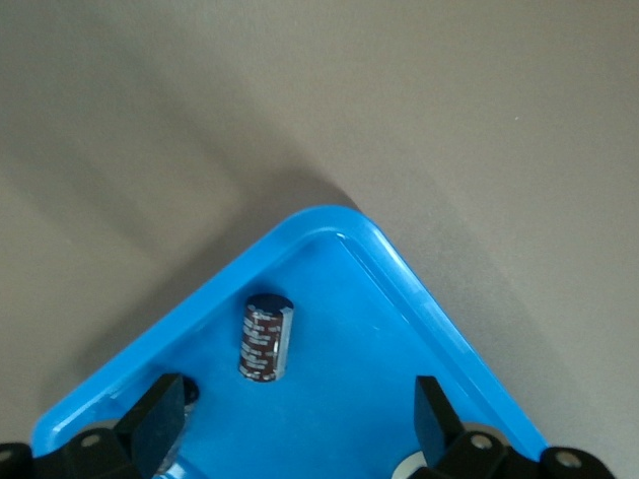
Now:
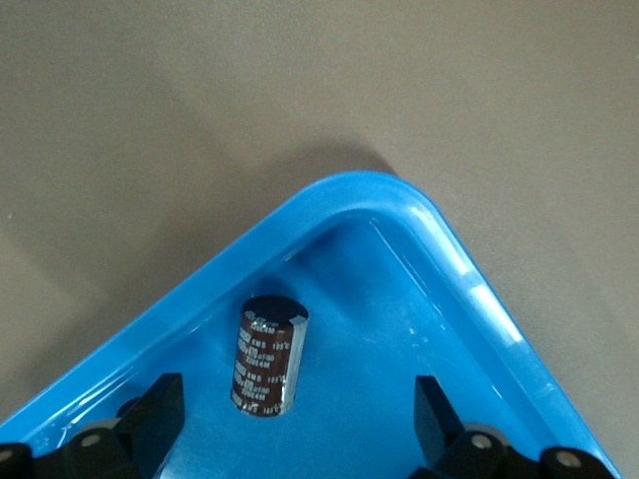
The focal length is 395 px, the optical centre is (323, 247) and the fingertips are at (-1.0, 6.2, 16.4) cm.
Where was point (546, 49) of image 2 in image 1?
[454, 116]
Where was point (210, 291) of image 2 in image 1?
[218, 296]
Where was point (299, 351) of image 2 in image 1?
[288, 333]
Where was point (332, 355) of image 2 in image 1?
[313, 336]
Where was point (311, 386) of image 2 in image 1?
[299, 359]
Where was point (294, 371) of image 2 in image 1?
[285, 348]
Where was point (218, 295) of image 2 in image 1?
[224, 298]
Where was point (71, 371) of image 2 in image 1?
[108, 364]
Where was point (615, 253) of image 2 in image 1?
[515, 253]
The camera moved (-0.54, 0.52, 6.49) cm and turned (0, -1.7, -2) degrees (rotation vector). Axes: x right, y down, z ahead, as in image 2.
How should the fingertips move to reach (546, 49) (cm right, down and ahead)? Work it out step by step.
Same point in image 1: (454, 116)
Lens distortion: small
With the camera's turn undone = (454, 116) rotated by (0, 1.7, 2) degrees = (472, 120)
Parallax in x = 472 - 546 = -74 px
Pixels from centre = 472 - 323 = 149 px
Depth = (focal length · move right - pixels from centre · move ahead) / parallax = (395 · (-0.54) - 149 · 6.49) / (-74) = (-213.3 - 967.01) / (-74) = -1180.31 / (-74) = 16.0 cm
Right of the camera ≈ 9.2 cm
Down from the camera ≈ -8.2 cm
Offset = (right, down, depth) - fingertips = (9.2, -8.2, 16.0) - (-1.0, 6.2, 16.4) = (10.2, -14.4, -0.4) cm
Between the fingers? no
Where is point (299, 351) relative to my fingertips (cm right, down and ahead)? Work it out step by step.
Same point in image 1: (288, 333)
Lens distortion: small, but the parallax is too slight for a reliable depth
Depth by eye ≈ 16.8 cm
Right of the camera = (x - centre x) · depth / focal length = (299 - 323) · 16.8 / 395 = -1.0 cm
Down from the camera = (y - centre y) · depth / focal length = (351 - 247) · 16.8 / 395 = 4.4 cm
Offset = (right, down, depth) - fingertips = (-1.0, 4.4, 16.8) - (-1.0, 6.2, 16.4) = (0.0, -1.8, 0.4) cm
Between the fingers? maybe
